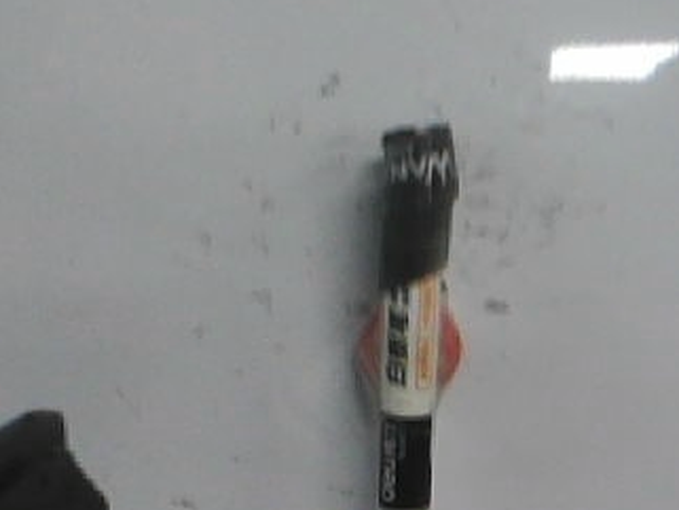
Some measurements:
Q: i need the depth for the surface at [282, 227]
Roughly is fine. Tell me briefly.
A: Around 31 cm.
Q: What is the distance between the surface at [295, 498] and the surface at [229, 345], measured point to point? Roughly is fine. Tell me briefly.
A: 5 cm
Q: Where in the image do you see the marker, and how far from the camera (in centimeters)?
A: [413, 360], 28 cm
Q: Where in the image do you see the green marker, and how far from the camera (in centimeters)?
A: I can't answer that: there isn't a green marker in the photo.
